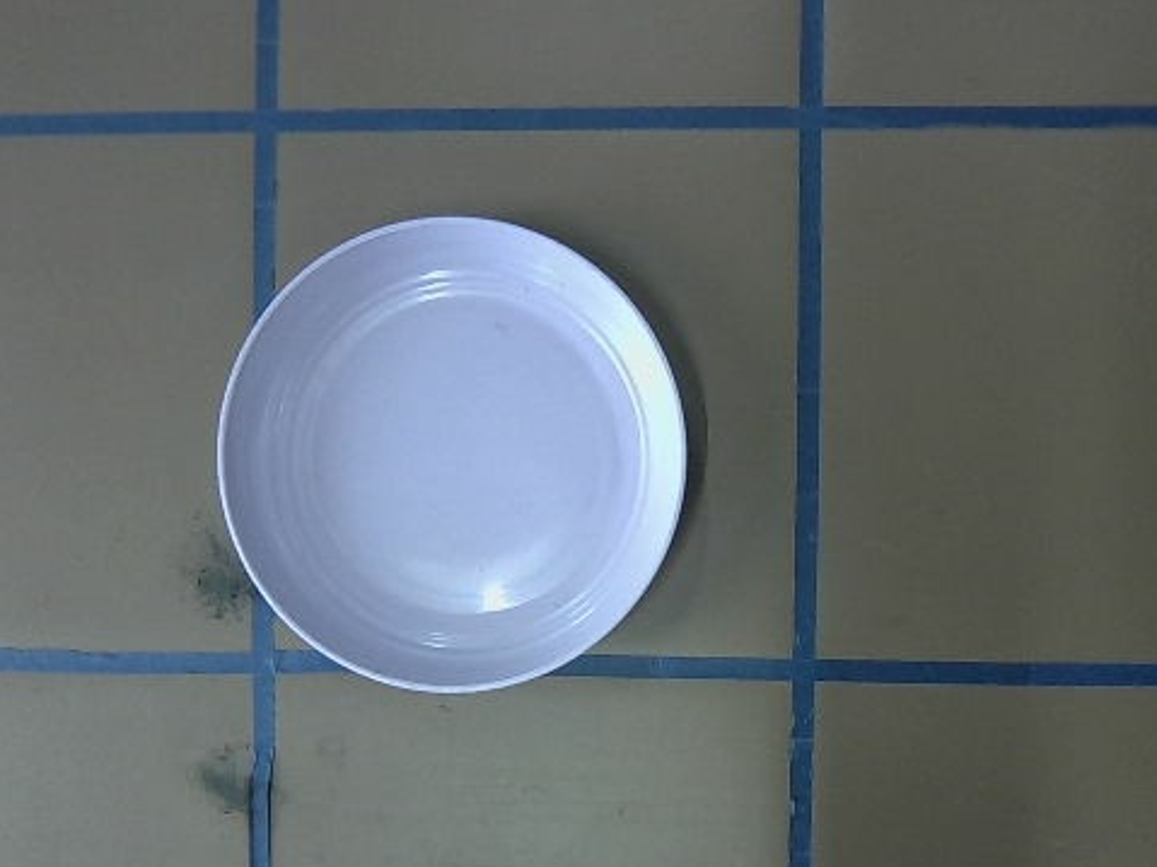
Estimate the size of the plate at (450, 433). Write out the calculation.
Real size ≈ 19.6 cm
Edges: (451, 218), (451, 691)
Size in the image = 691 - 218 = 473 px
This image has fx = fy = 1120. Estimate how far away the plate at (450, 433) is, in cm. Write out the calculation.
Depth = focal length · real size / size in the image = 1120 · 19.6 / 473 = 46.4 cm
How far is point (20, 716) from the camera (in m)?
0.50
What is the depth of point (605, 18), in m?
0.48
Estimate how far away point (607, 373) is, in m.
0.47
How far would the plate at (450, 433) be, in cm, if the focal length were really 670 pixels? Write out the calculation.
Depth = focal length · real size / size in the image = 670 · 19.6 / 473 = 27.8 cm
